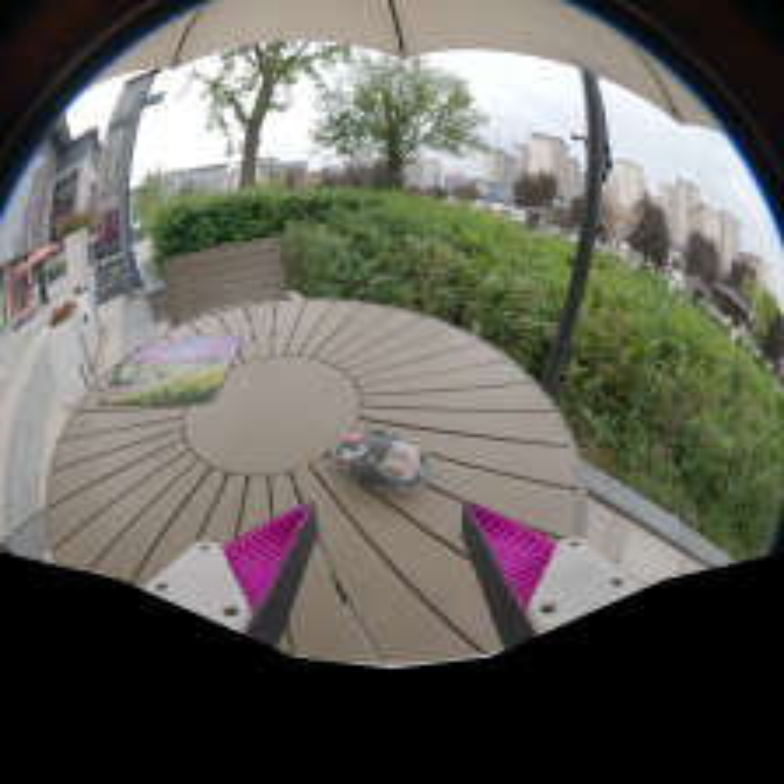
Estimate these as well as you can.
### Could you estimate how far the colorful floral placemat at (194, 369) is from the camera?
approx. 44.0 centimetres

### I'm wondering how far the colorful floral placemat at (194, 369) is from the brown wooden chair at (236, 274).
approx. 77.6 centimetres

